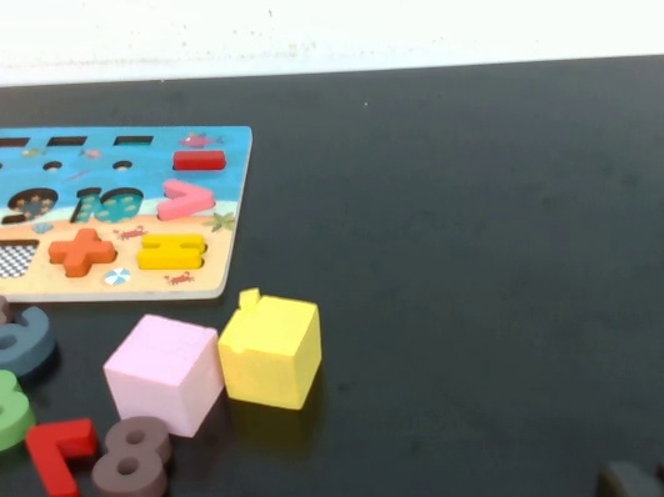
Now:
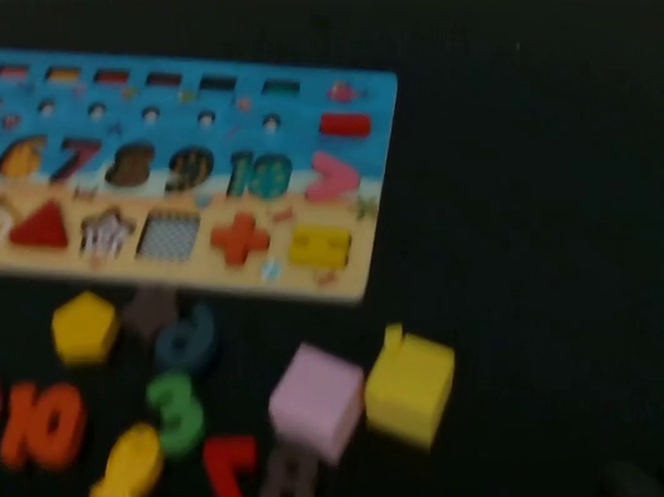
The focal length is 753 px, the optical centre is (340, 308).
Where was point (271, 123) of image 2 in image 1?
[122, 166]
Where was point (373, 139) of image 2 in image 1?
[229, 170]
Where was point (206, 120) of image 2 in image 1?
[52, 168]
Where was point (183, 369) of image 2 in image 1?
[7, 364]
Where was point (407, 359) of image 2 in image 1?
[264, 309]
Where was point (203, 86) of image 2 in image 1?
[51, 145]
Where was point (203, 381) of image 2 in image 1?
[32, 379]
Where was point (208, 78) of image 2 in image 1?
[57, 138]
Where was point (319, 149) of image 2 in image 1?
[171, 178]
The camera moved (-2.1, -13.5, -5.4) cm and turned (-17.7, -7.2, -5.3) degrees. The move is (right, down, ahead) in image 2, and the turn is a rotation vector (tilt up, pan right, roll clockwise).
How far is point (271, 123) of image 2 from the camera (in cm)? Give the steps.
In image 1: (122, 166)
Lens distortion: small
Without the rotation = (122, 166) rotated by (17.7, 7.2, 5.3) degrees = (229, -108)
Shift in y = -108 - 123 = -231 px
Pixels from centre = -108 - 308 = -416 px
Depth = (focal length · move down - pixels from centre · move ahead) / shift = (753 · (-13.5) - (-416) · (-5.4)) / (-231) = (-10165.5 - 2246.4) / (-231) = -12411.9 / (-231) = 53.7 cm
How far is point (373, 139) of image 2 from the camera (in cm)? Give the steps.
In image 1: (229, 170)
Lens distortion: small
Without the rotation = (229, 170) rotated by (17.7, 7.2, 5.3) degrees = (344, -98)
Shift in y = -98 - 139 = -237 px
Pixels from centre = -98 - 308 = -406 px
Depth = (focal length · move down - pixels from centre · move ahead) / shift = (753 · (-13.5) - (-406) · (-5.4)) / (-237) = (-10165.5 - 2192.4) / (-237) = -12357.9 / (-237) = 52.1 cm
